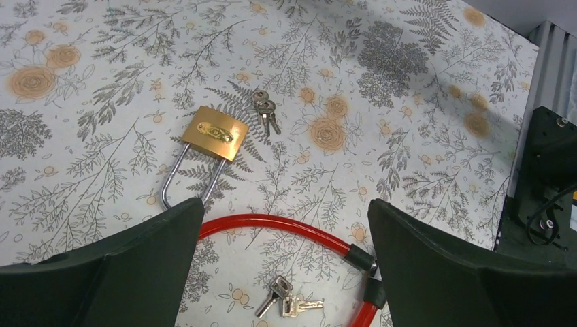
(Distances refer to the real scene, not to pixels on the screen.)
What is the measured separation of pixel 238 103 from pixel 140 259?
0.879 ft

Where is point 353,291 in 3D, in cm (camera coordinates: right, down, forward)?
(6.3, 12.3, 28.8)

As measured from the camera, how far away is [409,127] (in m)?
0.37

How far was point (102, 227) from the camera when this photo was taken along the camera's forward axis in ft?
0.86

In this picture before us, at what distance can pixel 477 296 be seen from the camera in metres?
0.06

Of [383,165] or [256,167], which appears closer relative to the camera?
[256,167]

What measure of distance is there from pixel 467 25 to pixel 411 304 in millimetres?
530

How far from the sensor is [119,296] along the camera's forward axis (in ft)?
0.25

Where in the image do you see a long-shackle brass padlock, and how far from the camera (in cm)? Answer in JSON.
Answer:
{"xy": [217, 133], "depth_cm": 30.0}

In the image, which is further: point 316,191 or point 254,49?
point 254,49

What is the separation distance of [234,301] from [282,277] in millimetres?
48

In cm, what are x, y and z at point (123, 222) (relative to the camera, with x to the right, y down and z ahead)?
(-15.3, 5.1, 26.7)

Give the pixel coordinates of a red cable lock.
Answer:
(292, 223)

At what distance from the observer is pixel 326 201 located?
0.32 metres

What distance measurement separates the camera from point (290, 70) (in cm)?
36.7

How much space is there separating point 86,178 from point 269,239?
183 mm

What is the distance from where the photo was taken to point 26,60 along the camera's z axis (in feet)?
0.99

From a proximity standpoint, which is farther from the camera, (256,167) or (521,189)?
(521,189)

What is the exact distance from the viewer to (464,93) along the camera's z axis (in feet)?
1.37
